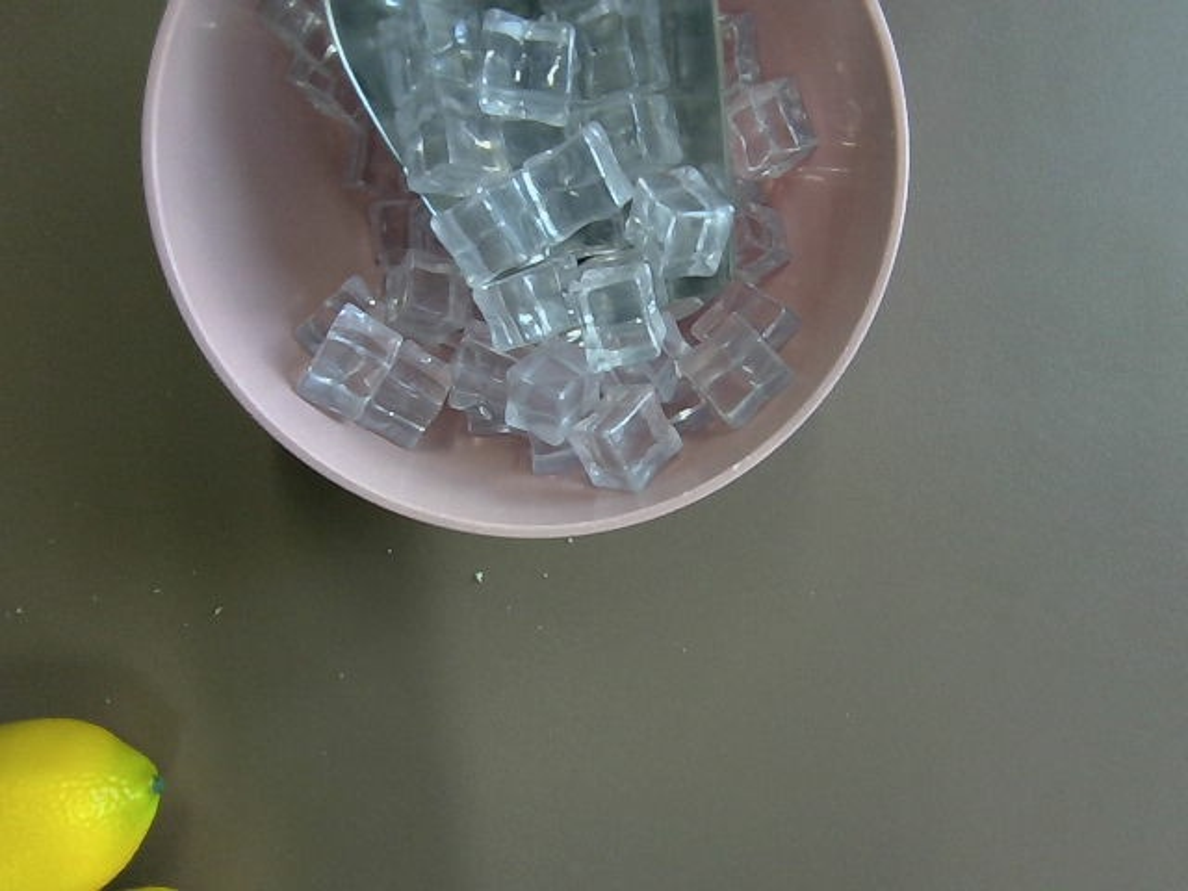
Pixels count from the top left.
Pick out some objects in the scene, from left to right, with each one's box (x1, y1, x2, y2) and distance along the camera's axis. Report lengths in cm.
1. yellow lemon: [0, 718, 161, 891]; 28.2 cm
2. pink bowl: [143, 0, 908, 536]; 25.9 cm
3. clear ice cube: [295, 275, 377, 355]; 26.7 cm
4. clear ice cube: [297, 304, 403, 421]; 25.6 cm
5. clear ice cube: [356, 340, 451, 447]; 26.3 cm
6. clear ice cube: [384, 249, 471, 345]; 26.7 cm
7. clear ice cube: [433, 174, 548, 286]; 23.6 cm
8. clear ice cube: [447, 323, 516, 425]; 26.8 cm
9. clear ice cube: [473, 256, 579, 351]; 23.9 cm
10. clear ice cube: [479, 9, 575, 126]; 22.7 cm
11. clear ice cube: [505, 340, 600, 446]; 24.7 cm
12. clear ice cube: [518, 123, 633, 245]; 23.0 cm
13. clear ice cube: [568, 386, 681, 492]; 24.9 cm
14. clear ice cube: [570, 260, 665, 371]; 23.8 cm
15. clear ice cube: [627, 165, 733, 278]; 23.0 cm
16. clear ice cube: [678, 314, 793, 427]; 25.4 cm
17. clear ice cube: [691, 282, 800, 351]; 26.0 cm
18. clear ice cube: [718, 11, 761, 89]; 27.2 cm
19. clear ice cube: [728, 78, 817, 180]; 27.0 cm
20. clear ice cube: [733, 200, 791, 284]; 28.3 cm

